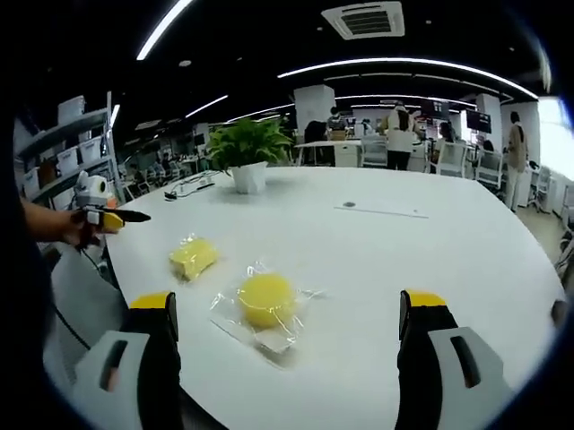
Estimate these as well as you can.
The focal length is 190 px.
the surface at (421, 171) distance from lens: 2341 millimetres.
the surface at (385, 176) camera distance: 824 millimetres.
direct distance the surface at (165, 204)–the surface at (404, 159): 2777 millimetres.
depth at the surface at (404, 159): 2235 millimetres.
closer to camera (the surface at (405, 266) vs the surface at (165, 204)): The surface at (405, 266).
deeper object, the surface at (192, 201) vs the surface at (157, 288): The surface at (192, 201).
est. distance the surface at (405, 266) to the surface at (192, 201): 918 millimetres.
